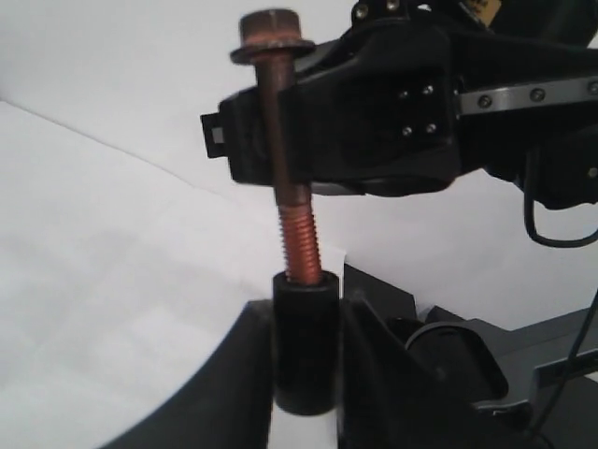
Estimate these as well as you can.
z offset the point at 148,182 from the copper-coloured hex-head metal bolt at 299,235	57.5cm.
